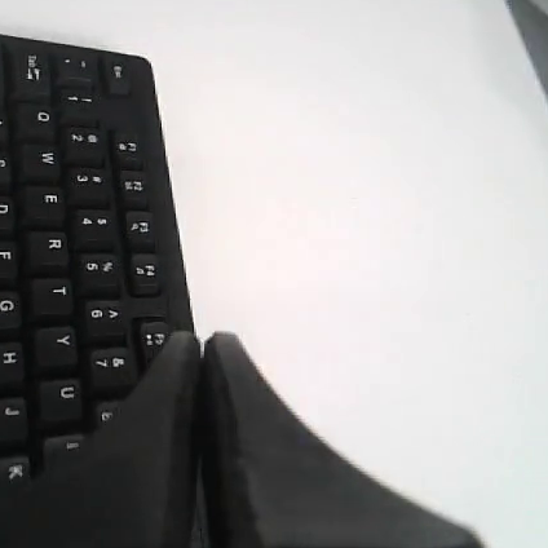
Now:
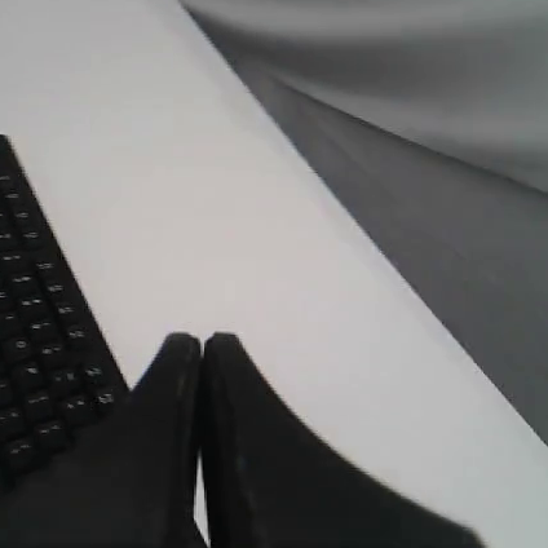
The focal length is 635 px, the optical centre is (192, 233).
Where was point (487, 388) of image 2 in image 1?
out of view
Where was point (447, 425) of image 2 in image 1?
out of view
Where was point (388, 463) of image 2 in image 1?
out of view
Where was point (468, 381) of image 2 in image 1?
out of view
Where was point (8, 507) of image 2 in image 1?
on the gripper
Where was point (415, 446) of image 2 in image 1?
out of view
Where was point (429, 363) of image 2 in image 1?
out of view
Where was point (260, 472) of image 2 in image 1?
on the gripper
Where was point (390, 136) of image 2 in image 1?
out of view
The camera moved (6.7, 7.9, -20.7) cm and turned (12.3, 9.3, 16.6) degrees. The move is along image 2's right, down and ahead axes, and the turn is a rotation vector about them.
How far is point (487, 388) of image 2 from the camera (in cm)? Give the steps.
Same point in image 1: out of view, so can't triangulate
Depth by eye ≈ 58.9 cm
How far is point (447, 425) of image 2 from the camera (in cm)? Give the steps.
Same point in image 1: out of view, so can't triangulate
Depth by eye ≈ 52.9 cm
